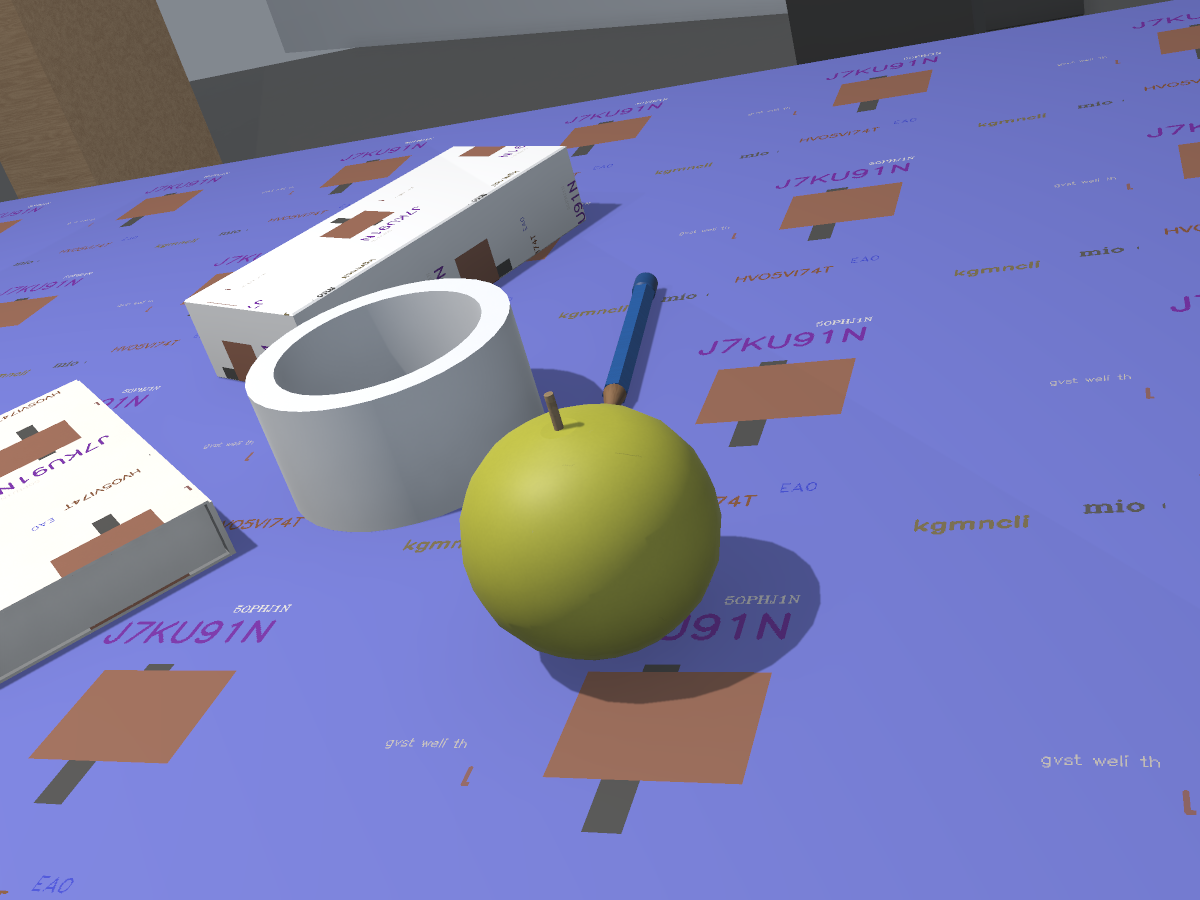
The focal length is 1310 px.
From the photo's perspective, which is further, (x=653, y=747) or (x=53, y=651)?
(x=53, y=651)

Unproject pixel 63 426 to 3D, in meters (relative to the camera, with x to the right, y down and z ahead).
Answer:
(-0.218, -0.010, 0.534)

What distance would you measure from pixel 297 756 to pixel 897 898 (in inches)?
6.52

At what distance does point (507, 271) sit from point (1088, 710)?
38.6 cm

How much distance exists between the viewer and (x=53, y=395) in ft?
1.862

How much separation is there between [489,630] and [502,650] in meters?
0.012

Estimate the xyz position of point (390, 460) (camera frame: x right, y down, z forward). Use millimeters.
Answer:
(-68, 3, 428)

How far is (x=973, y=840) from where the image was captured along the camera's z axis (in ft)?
0.891

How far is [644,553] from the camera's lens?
1.043 ft

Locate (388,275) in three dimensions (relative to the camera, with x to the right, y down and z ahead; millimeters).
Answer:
(-91, -75, 564)

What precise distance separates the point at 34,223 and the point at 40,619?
24.03 inches

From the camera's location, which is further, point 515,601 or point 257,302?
point 257,302

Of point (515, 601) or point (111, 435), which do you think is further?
point (111, 435)

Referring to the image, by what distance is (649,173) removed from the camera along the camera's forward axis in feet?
2.273

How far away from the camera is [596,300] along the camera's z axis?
565 millimetres

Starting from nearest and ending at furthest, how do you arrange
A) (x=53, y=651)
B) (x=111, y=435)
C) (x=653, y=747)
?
1. (x=653, y=747)
2. (x=53, y=651)
3. (x=111, y=435)

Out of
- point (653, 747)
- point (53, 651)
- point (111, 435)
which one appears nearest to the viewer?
point (653, 747)

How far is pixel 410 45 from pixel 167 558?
5.020 m

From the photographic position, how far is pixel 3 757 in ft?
1.263

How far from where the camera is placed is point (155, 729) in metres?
0.378

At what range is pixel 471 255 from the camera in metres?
0.599

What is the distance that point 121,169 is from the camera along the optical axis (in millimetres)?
3096

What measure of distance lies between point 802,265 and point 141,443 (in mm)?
272
